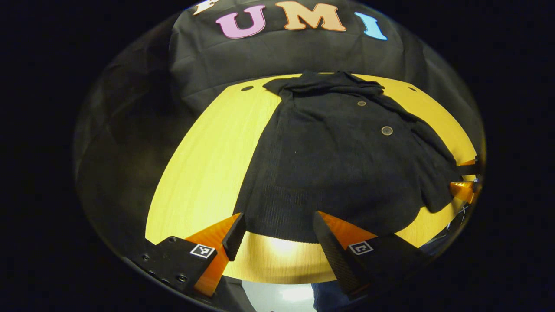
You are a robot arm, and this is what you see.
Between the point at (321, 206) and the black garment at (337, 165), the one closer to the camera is the point at (321, 206).
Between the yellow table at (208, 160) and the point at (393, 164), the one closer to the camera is the point at (393, 164).
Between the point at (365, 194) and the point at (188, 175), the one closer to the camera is the point at (365, 194).
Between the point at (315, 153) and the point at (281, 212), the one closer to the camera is the point at (281, 212).
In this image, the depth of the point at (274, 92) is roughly three hundred sixty-five millimetres.
